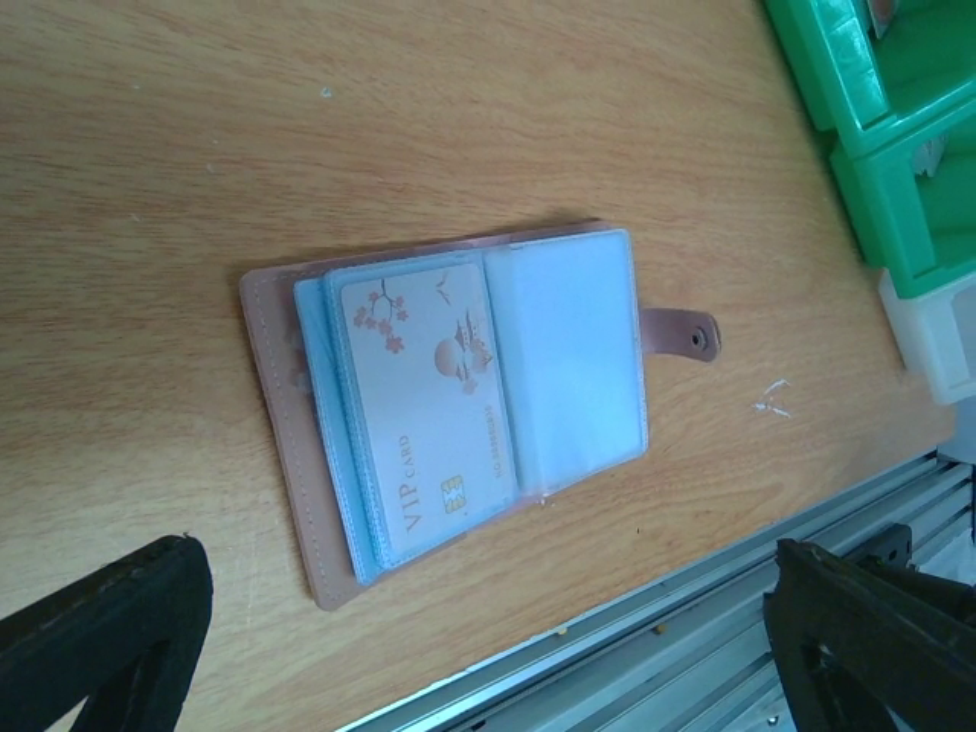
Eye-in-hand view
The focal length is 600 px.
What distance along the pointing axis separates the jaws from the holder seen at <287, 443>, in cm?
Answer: Roughly 7.2 centimeters ahead of the tips.
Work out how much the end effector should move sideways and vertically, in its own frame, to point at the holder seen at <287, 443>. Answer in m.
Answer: Go 0.058 meters to the left and 0.024 meters down.
